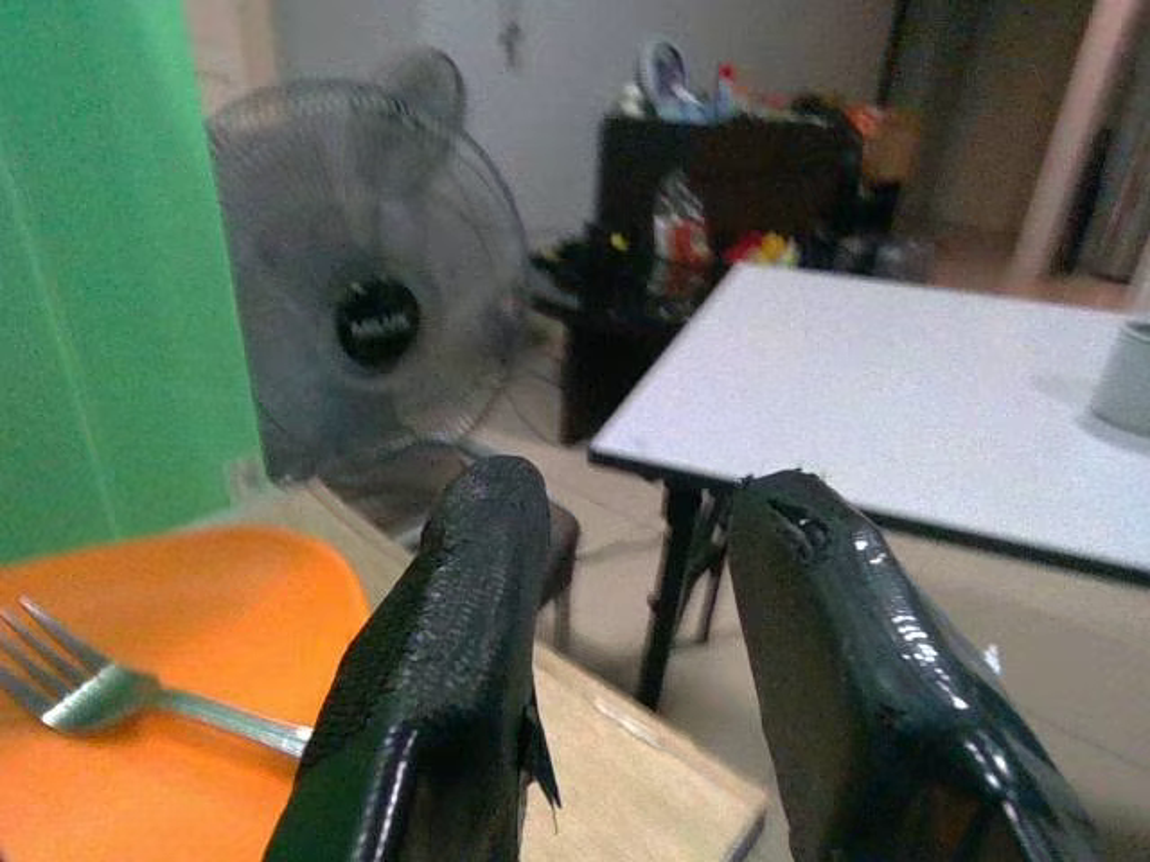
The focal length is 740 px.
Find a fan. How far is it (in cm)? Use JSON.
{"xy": [378, 243], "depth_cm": 71.6}
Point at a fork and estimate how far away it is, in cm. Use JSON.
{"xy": [81, 692], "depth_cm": 22.9}
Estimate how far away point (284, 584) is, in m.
0.279
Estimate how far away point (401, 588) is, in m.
0.071
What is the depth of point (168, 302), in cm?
36.8
